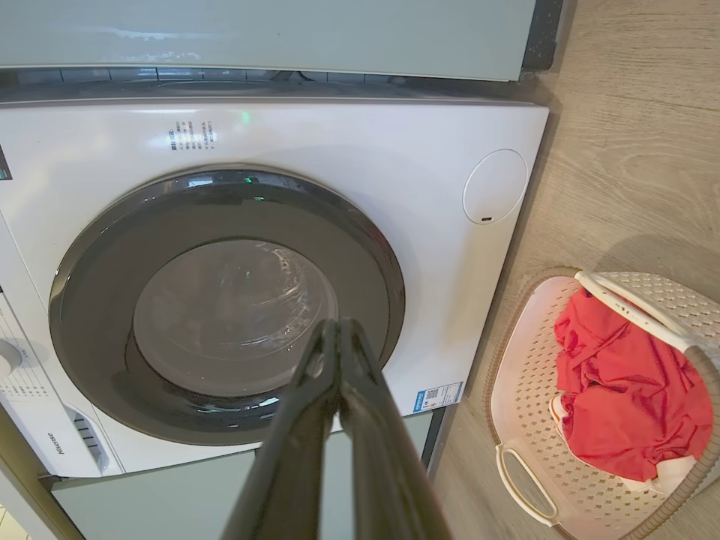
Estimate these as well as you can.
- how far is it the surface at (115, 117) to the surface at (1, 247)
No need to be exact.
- 8 in
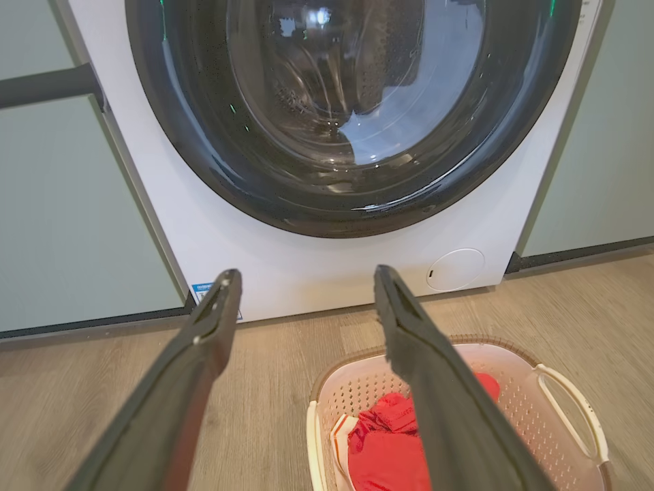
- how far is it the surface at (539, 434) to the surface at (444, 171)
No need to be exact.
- 14 in
